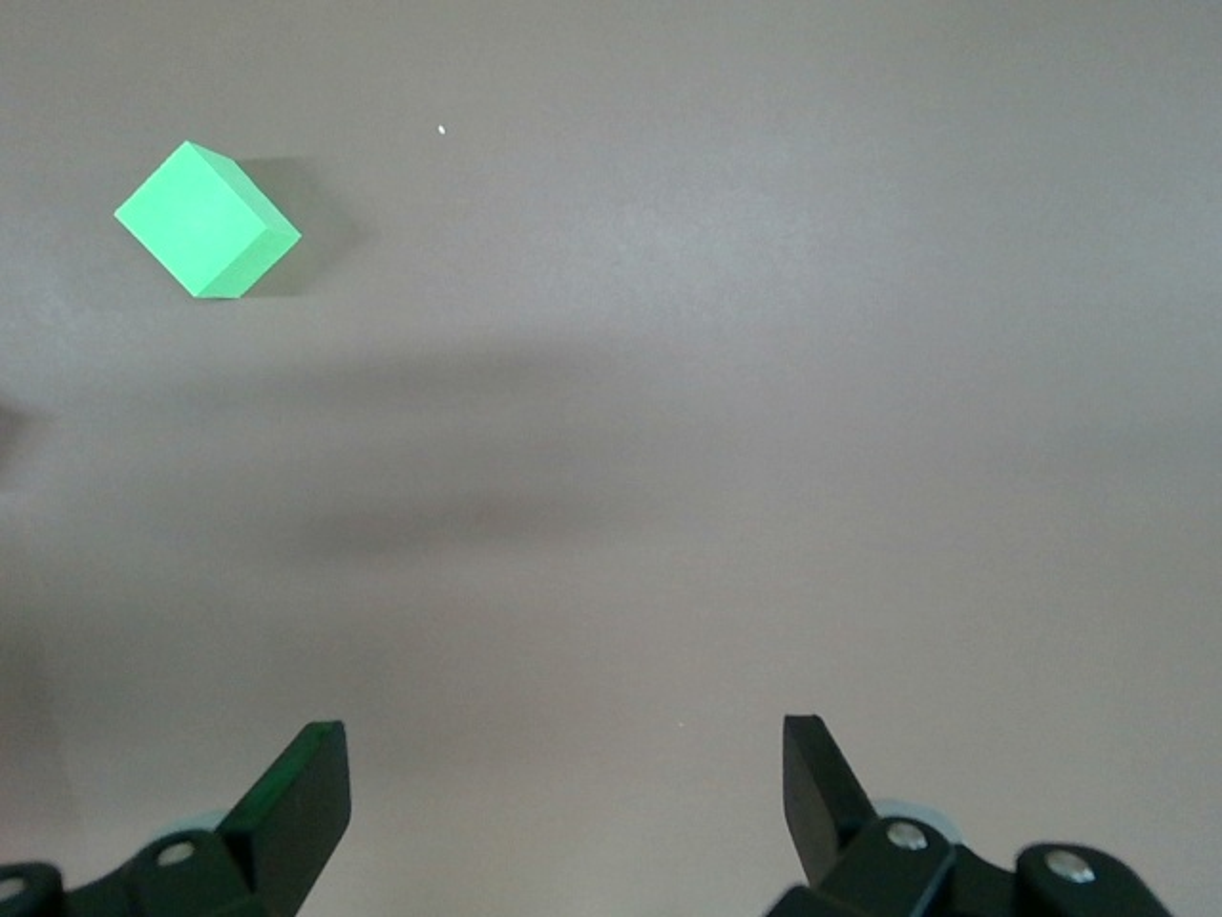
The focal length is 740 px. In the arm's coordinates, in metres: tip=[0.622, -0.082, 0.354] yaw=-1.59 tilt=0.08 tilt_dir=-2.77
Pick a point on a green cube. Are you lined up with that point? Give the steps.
Green cube: at (197, 214)
Going straight down, the gripper lands at: (577, 448)
Error right in the picture: about -0.211 m
Error up in the picture: about 0.151 m
Picture right, in the arm's axes = (cos(yaw), sin(yaw)) = (cos(-1.59), sin(-1.59)) = (-0.019, -1.000)
Picture up, in the arm's axes = (-sin(yaw), cos(yaw)) = (1.000, -0.019)
Move = error right * picture right + error up * picture up = -0.211 * (-0.019, -1.000) + 0.151 * (1.000, -0.019) = (0.155, 0.208) m
New position = tip + move = (0.622, -0.082) + (0.155, 0.208) = (0.777, 0.126) m
Length of the move = sqrt(0.155^2 + 0.208^2) = 0.259 m
Lined up (within 0.02 m)? 0.259 >= 0.02, so no
